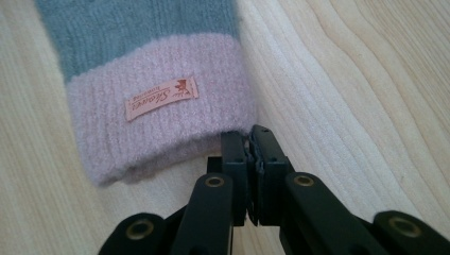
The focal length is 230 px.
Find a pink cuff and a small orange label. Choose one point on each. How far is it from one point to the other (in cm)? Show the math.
Pink cuff: at (159, 128), depth ≈ 9.1 cm
Small orange label: at (161, 98), depth ≈ 9.4 cm
Offset in the image plane ≈ 1.2 cm
Depth offset = 9.4 - 9.1 = 0.3 cm
Straight-line distance = √(offset in the image plane² + depth offset²) = √(1.2² + 0.3²) = 1.2 cm
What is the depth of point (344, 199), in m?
0.129
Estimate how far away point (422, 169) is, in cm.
13.2
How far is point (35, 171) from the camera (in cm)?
12.8
